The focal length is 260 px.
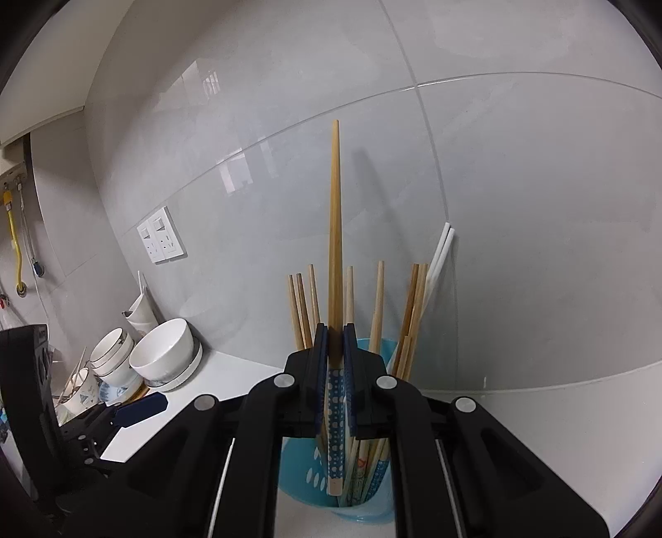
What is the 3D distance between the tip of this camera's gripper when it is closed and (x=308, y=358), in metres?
0.034

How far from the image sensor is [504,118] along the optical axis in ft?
0.423

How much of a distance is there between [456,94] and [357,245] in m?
0.158

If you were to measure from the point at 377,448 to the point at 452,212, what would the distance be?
7.75 inches

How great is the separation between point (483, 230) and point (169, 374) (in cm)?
58.1

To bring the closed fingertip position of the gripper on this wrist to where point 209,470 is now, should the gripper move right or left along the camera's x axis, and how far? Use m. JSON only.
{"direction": "left", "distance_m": 0.036}

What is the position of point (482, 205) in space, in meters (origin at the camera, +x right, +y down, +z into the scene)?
(0.113, -0.049, 0.170)

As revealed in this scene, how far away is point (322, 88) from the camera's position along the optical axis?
0.171 meters

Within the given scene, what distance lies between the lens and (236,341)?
1.456ft

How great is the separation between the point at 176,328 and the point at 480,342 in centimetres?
61.0

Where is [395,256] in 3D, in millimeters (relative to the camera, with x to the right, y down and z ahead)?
(53, -11, 225)

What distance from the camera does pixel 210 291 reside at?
0.393 m

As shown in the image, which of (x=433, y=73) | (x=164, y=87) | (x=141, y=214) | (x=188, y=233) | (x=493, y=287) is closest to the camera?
(x=433, y=73)

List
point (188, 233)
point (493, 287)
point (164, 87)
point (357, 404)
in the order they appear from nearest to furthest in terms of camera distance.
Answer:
point (357, 404)
point (493, 287)
point (164, 87)
point (188, 233)

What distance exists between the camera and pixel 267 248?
28.6 cm

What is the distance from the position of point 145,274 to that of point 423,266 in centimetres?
65.0

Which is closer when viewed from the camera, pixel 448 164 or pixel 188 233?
pixel 448 164

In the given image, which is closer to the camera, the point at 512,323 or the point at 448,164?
the point at 448,164

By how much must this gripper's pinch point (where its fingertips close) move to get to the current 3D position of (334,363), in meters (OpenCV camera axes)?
(-0.002, 0.010, -0.009)

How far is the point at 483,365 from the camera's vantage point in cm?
24.3

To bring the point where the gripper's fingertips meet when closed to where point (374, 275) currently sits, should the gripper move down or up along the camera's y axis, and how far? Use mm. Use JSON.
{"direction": "up", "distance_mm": 31}

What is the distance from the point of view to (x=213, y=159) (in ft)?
0.829

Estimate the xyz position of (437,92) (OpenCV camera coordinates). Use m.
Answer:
(0.072, -0.127, 0.141)

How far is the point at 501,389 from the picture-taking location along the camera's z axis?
0.813ft

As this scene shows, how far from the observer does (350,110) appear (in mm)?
174

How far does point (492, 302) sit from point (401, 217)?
0.384 feet

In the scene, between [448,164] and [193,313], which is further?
[193,313]
